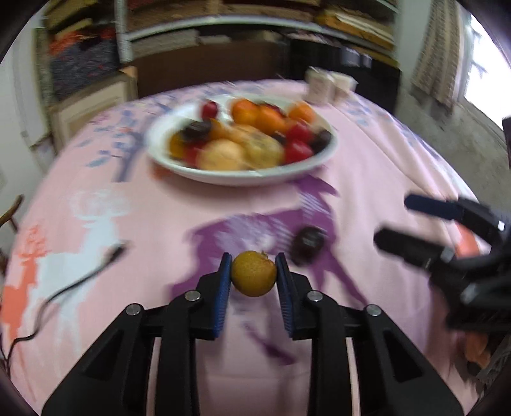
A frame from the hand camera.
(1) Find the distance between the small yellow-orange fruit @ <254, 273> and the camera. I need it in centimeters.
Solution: 10.6 centimeters
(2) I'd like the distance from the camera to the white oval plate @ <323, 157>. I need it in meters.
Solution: 0.187 meters
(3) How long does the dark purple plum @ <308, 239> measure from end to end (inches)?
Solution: 1.3 inches
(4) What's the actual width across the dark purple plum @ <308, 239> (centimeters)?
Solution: 2.3 centimeters
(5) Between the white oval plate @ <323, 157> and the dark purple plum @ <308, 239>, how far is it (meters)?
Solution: 0.094 meters
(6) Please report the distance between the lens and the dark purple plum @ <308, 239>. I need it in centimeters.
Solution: 14.0 centimeters
